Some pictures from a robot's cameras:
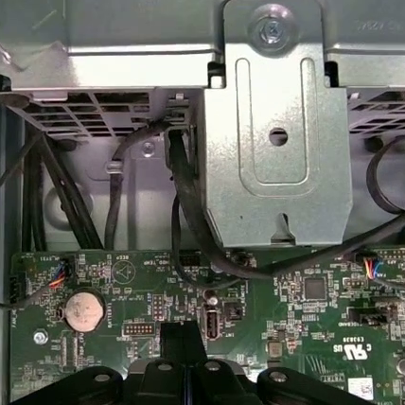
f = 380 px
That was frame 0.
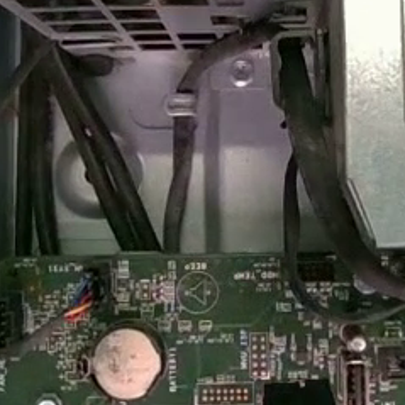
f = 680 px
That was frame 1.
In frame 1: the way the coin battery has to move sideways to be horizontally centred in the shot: right.
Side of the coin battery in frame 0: left.
